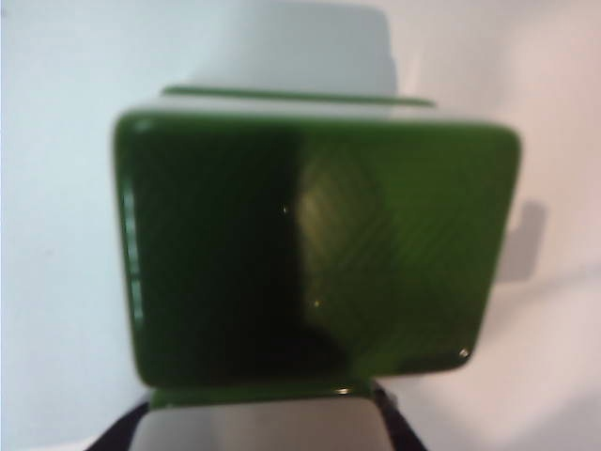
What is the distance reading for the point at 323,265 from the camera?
4.8cm

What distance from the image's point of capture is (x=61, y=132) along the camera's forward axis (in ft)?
0.257

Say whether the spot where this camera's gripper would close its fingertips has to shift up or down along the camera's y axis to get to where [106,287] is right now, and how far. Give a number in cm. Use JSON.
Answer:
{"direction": "up", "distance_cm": 2.5}

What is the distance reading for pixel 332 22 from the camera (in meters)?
0.078

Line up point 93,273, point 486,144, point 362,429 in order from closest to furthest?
point 486,144
point 362,429
point 93,273

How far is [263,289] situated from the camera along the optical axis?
49 mm

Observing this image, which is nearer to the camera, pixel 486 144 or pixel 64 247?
pixel 486 144

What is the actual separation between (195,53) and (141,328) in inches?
2.02

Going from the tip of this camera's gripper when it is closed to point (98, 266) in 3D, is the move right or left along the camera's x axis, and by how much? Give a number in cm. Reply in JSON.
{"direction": "left", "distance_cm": 3.5}

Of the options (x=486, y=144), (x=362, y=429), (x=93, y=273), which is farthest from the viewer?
(x=93, y=273)

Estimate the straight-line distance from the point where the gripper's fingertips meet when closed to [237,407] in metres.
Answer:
0.027

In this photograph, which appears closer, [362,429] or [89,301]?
[362,429]

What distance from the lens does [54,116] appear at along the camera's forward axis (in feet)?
0.254

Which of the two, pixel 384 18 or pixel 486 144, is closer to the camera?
pixel 486 144

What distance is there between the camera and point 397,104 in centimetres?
8.5

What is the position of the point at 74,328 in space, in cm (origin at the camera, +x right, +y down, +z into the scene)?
(-5.1, 2.2, 9.4)

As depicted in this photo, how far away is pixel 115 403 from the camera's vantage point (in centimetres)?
10.3

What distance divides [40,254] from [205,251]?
0.059 m

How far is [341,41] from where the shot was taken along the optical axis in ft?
0.262

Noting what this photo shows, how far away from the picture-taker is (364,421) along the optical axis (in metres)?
0.070

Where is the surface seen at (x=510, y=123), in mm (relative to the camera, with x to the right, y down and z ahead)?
(43, -22, 91)

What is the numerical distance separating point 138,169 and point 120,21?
0.046 m

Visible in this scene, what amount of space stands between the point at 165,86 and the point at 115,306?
0.048 meters

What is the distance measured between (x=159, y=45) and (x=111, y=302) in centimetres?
5.4

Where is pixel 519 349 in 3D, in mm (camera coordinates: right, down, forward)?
(57, 33, 116)

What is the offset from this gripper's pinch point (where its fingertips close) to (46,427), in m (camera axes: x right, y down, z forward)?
(-0.054, 0.010, 0.007)

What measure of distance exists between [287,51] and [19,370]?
3.55 inches
